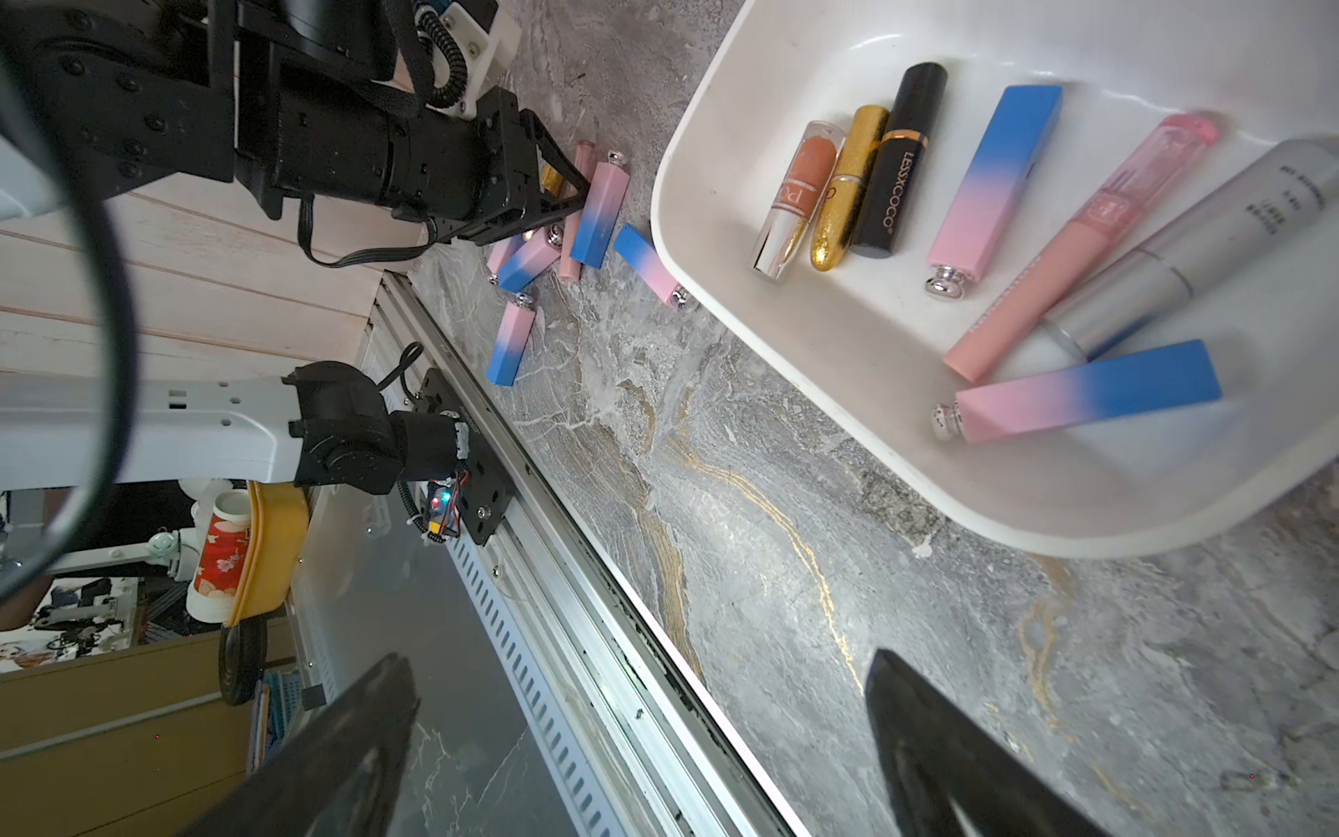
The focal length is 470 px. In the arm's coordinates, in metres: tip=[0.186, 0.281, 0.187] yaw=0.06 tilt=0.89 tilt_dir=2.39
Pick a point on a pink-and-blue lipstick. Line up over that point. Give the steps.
Pink-and-blue lipstick: pixel (1020, 126)
Going straight down, the gripper lands at: (881, 568)
Offset right in the image: about 0.068 m
Offset up in the image: about 0.173 m
Image right, in the arm's axes = (cos(yaw), sin(yaw)) = (cos(0.06), sin(0.06)) = (0.998, 0.060)
Image up, in the arm's axes = (-sin(yaw), cos(yaw)) = (-0.060, 0.998)
Move = offset right * image right + offset up * image up = 0.068 * (0.998, 0.060) + 0.173 * (-0.060, 0.998) = (0.057, 0.177) m
Target = tip + move = (0.186, 0.281) + (0.057, 0.177) = (0.243, 0.458) m
Length of the move = sqrt(0.057^2 + 0.177^2) = 0.186 m
Lined up before moving (within 0.02 m)? 0.186 >= 0.02, so no
